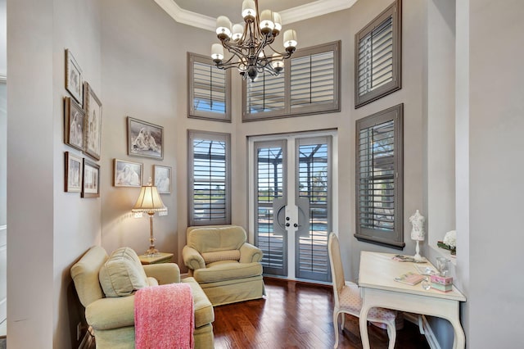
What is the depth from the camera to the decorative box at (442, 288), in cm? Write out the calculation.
Edges: (430, 286), (452, 287)
Actual size parallel to the image plane ≈ 14.7 cm
Apparent size = √((452 - 430)² + (287 - 286)²) = 22 px
Focal length ≈ 280 px
Distance = focal length · actual size / apparent size = 280 · 14.7 / 22 = 187.1 cm
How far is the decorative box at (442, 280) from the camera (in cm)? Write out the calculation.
Edges: (429, 278), (452, 281)
Actual size parallel to the image plane ≈ 15.7 cm
Apparent size = √((452 - 429)² + (281 - 278)²) = 23 px
Distance = focal length · actual size / apparent size = 280 · 15.7 / 23 = 191.1 cm
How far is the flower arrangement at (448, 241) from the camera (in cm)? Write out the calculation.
Edges: (452, 230), (452, 254)
Actual size parallel to the image plane ≈ 19.4 cm
Apparent size = 254 - 230 = 24 px
Distance = focal length · actual size / apparent size = 280 · 19.4 / 24 = 226.3 cm
